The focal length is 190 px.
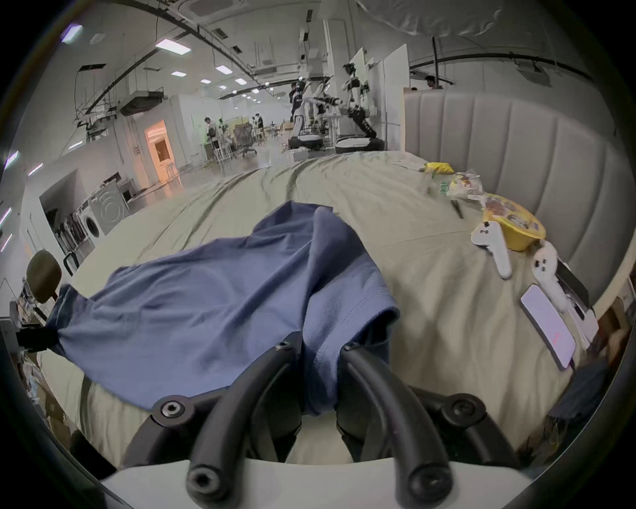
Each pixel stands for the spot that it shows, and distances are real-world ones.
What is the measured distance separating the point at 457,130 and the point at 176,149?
7.859m

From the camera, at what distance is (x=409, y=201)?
424 millimetres

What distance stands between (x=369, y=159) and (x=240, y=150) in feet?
17.559

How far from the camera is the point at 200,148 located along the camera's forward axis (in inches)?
202.98

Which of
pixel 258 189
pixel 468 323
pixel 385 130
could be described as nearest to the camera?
pixel 468 323

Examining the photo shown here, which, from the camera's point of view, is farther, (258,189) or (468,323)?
(258,189)

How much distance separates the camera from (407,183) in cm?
51.4

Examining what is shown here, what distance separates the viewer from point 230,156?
185.40 inches

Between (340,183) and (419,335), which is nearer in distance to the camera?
(419,335)

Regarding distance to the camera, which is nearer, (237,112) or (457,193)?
(457,193)

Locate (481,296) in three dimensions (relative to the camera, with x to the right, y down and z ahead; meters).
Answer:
(0.242, 0.061, 0.204)

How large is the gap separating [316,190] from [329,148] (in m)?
3.602

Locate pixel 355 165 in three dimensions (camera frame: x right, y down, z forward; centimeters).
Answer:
(15.1, -36.5, 70.5)

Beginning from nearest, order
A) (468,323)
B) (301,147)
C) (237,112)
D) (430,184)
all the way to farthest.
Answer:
(468,323)
(430,184)
(301,147)
(237,112)

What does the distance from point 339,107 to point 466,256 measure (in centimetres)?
271.3

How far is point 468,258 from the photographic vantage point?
261 millimetres

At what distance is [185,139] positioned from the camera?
475.5 centimetres

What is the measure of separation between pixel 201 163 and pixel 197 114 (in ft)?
6.223

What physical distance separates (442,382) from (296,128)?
425.9 cm

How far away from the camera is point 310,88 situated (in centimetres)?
270.2

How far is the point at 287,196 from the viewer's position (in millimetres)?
513

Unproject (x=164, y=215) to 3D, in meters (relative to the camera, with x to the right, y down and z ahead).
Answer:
(-0.637, -0.160, 0.596)

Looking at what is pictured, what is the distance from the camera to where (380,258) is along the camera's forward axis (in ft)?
0.948
